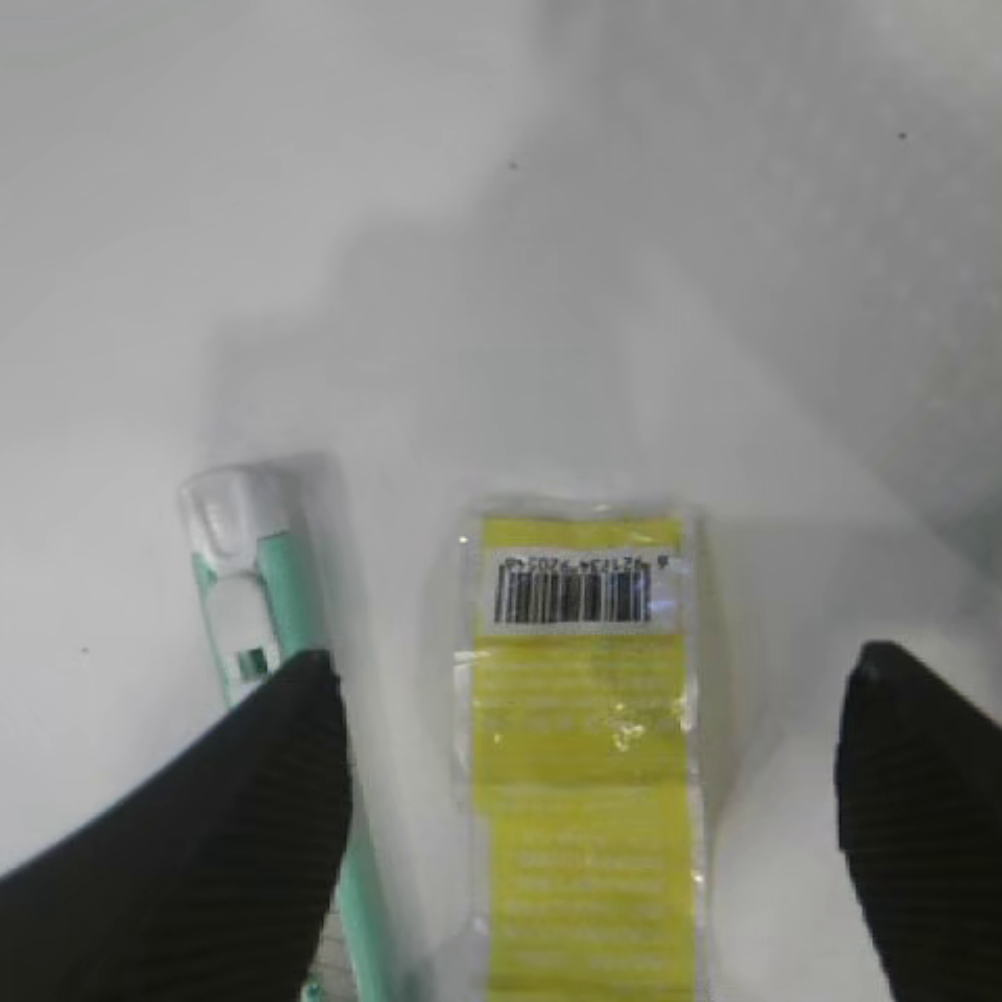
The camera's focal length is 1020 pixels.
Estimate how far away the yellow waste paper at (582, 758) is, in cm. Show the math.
Physical span ≈ 3.4 cm
Opposite edges: (468, 758), (687, 758)
Span in pixels = 687 - 468 = 219 px
Depth = focal length × physical span / span in pixels = 1020 × 3.4 / 219 = 15.8 cm
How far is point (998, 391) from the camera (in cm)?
16.8
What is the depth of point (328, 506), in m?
0.175
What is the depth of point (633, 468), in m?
0.171
